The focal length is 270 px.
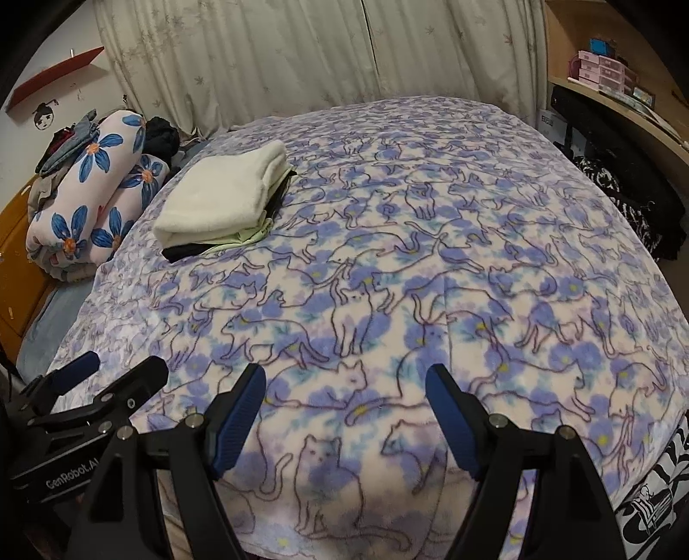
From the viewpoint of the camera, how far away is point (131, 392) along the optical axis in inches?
3.50

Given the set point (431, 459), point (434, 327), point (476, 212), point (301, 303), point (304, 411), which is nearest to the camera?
point (431, 459)

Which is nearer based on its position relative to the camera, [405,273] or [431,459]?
[431,459]

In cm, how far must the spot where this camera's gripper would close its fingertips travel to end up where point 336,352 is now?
16.8

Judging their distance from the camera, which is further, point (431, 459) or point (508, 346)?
point (508, 346)

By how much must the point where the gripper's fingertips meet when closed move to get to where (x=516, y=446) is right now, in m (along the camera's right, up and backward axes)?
(0.054, -0.012, 0.067)

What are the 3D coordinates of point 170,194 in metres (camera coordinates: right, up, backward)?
(-0.420, 0.244, -0.497)

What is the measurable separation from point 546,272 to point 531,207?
0.573 ft

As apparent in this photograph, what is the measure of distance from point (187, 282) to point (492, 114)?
3.776 ft

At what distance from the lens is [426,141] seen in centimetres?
61.2

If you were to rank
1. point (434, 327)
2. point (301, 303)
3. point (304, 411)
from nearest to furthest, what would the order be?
point (304, 411)
point (434, 327)
point (301, 303)

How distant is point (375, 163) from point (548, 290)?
468 mm

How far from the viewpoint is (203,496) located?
0.048 m

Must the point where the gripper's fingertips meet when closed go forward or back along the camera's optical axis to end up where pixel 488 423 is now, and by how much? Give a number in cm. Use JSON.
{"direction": "back", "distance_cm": 5.4}

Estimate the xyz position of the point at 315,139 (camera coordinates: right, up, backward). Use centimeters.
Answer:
(-9.5, 49.3, -72.2)

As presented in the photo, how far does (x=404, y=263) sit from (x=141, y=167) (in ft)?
3.596

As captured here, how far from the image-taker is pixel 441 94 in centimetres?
100.1

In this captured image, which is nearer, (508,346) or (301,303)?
(508,346)

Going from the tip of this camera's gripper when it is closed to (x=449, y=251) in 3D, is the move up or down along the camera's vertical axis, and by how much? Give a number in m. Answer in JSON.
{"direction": "up", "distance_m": 0.104}

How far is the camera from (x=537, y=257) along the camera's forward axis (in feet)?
1.064

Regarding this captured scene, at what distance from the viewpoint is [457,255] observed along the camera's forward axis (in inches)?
14.29

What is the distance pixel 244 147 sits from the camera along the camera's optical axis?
0.854 m

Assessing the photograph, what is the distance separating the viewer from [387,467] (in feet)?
0.643

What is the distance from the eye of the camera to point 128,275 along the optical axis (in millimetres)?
503

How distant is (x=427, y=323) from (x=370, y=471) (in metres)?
0.175

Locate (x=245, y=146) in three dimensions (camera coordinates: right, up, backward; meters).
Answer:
(-0.394, 0.590, -0.861)

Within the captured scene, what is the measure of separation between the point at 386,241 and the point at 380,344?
183 millimetres
